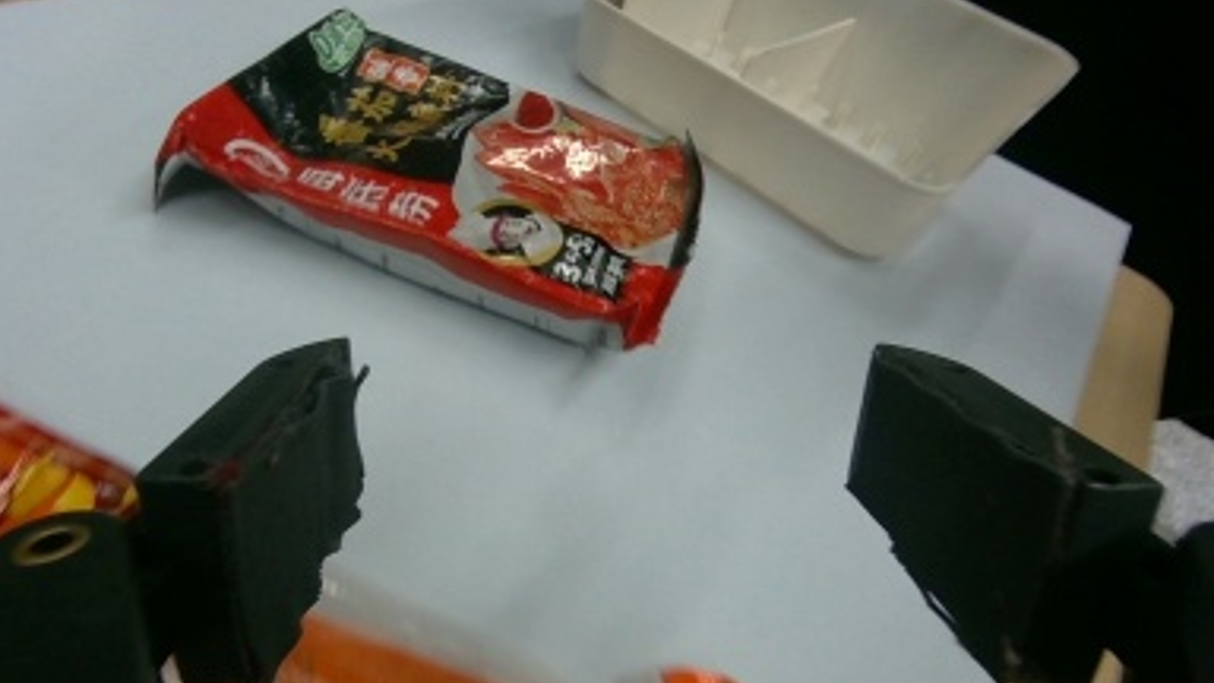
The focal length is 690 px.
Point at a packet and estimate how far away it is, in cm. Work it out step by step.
Position in the image: (456, 178)
Opposite edges: (212, 91), (691, 254)
Apparent size = √((691 - 212)² + (254 - 91)²) = 506 px
Real size ≈ 19.7 cm
Distance = focal length · real size / apparent size = 690 · 19.7 / 506 = 26.9 cm
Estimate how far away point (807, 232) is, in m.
0.355
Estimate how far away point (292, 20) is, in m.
0.378
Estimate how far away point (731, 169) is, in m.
0.365
